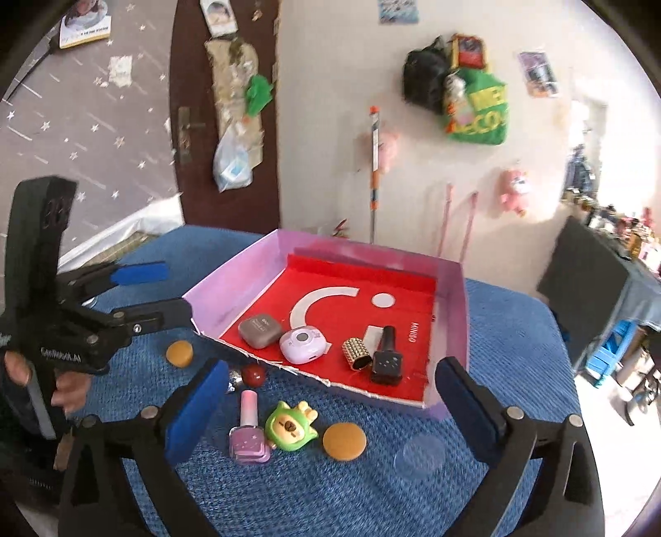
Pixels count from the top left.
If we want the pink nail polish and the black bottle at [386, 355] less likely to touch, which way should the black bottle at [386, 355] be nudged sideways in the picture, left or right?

right

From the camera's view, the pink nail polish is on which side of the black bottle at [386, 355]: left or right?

left

